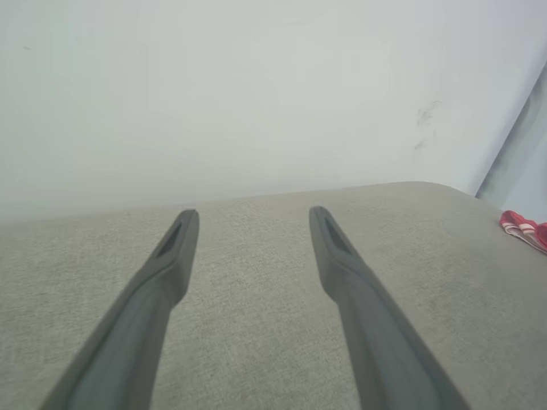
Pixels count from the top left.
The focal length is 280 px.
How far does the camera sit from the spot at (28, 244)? Approximately 25.1 centimeters.
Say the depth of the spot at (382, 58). Its depth is about 57.3 centimeters.
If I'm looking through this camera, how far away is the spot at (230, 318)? About 20.6 centimeters.
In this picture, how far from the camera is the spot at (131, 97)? Somewhere near 40.1 centimeters.
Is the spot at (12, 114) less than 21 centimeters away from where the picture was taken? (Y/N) N.
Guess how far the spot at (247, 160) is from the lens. It's about 54.1 centimeters away.
